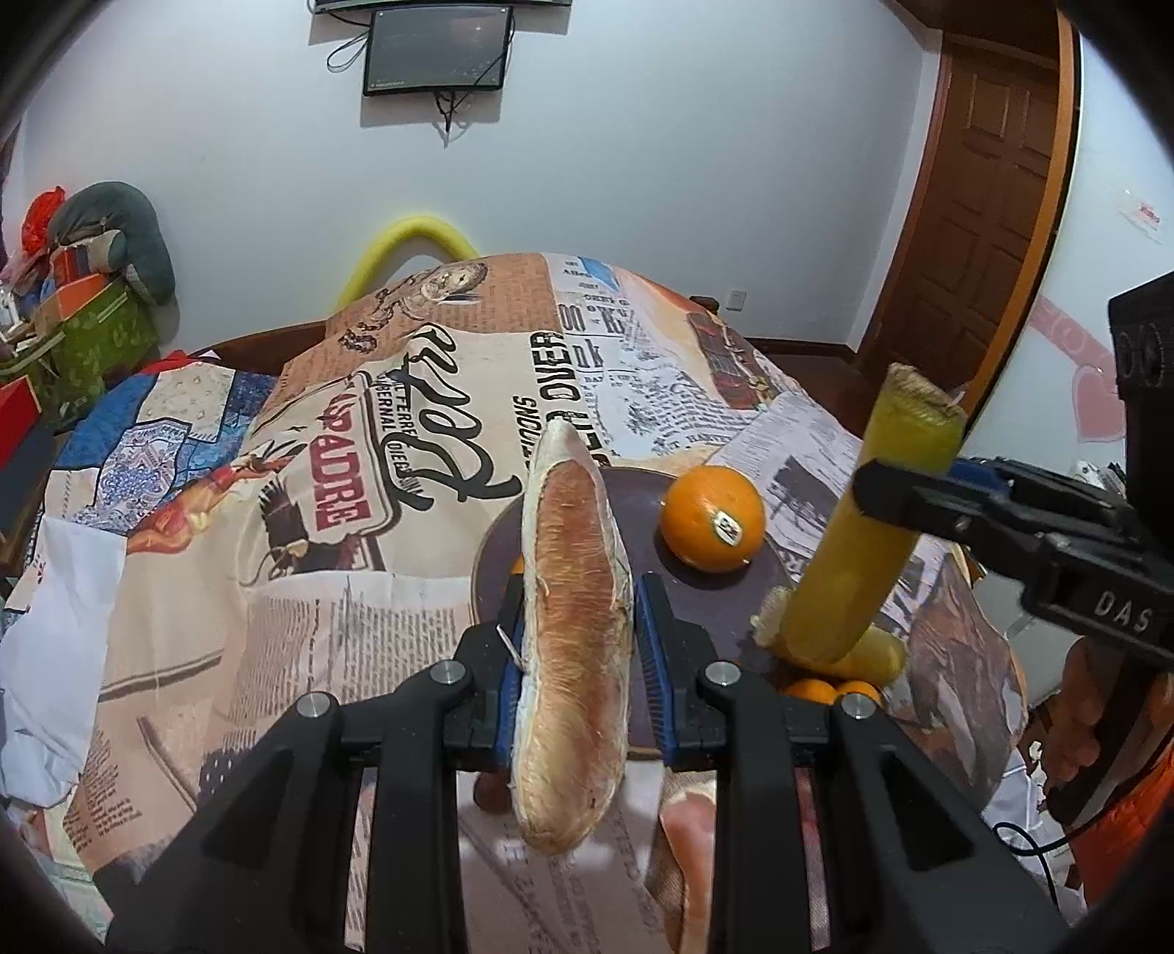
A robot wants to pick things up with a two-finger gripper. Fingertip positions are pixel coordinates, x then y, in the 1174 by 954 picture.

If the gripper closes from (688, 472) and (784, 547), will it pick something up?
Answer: No

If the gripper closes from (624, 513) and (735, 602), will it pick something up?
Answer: No

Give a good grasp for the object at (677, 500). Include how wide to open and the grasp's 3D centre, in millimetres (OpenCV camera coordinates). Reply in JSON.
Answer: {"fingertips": [[648, 498], [772, 558]], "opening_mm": 88, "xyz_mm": [76, 35, 275]}

